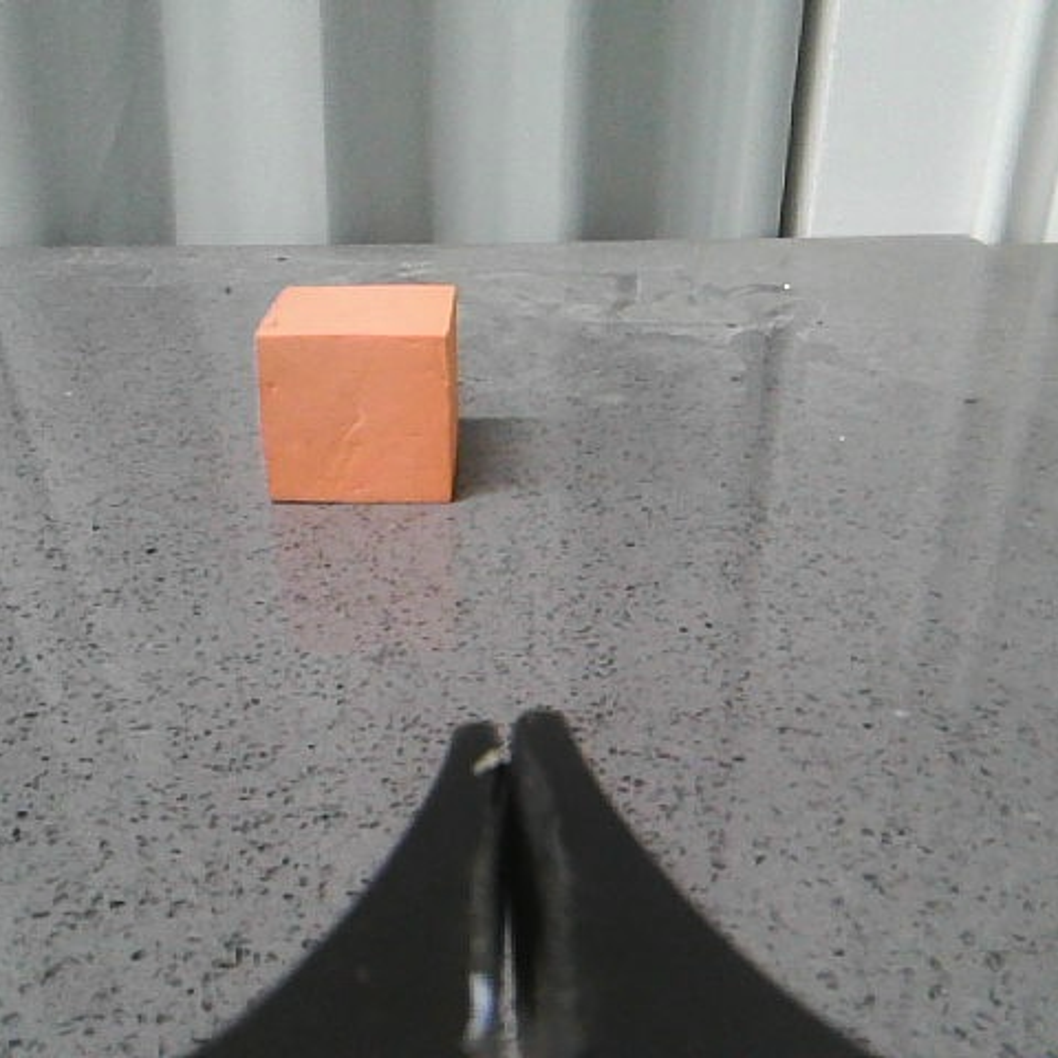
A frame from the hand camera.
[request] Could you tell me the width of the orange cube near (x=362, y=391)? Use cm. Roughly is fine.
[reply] approx. 6 centimetres
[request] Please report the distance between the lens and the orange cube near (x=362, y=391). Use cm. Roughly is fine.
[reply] approx. 35 centimetres
